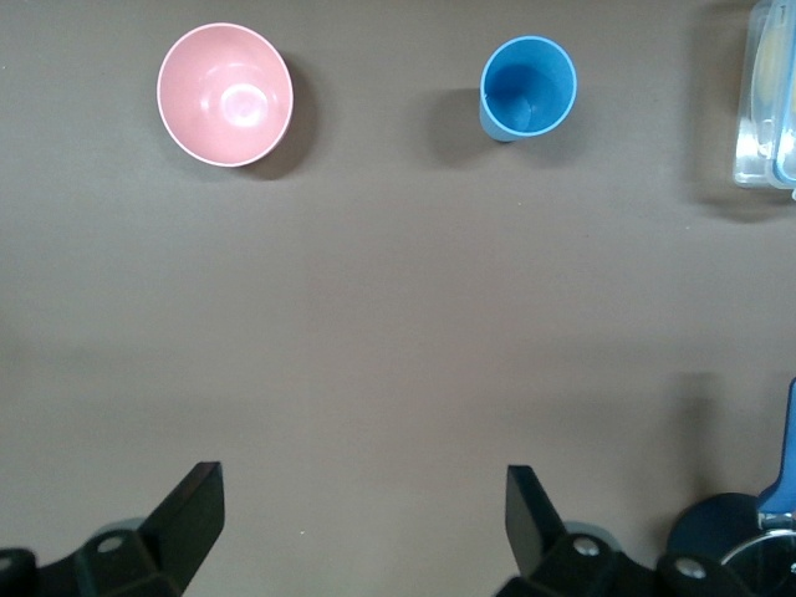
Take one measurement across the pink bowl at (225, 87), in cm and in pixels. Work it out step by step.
Physical span ≈ 13.6 cm
Edge pixels: (157, 94), (292, 94)
Span in the image = 292 - 157 = 135 px
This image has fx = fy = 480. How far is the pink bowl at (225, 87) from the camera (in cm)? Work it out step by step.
Distance = focal length * physical span / span in the image = 480 * 13.6 / 135 = 48.4 cm
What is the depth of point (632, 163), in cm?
52.5
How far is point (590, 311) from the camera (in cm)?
54.9
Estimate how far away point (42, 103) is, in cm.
53.3
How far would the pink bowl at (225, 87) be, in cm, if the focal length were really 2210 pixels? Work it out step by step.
Distance = focal length * physical span / span in the image = 2210 * 13.6 / 135 = 222.6 cm
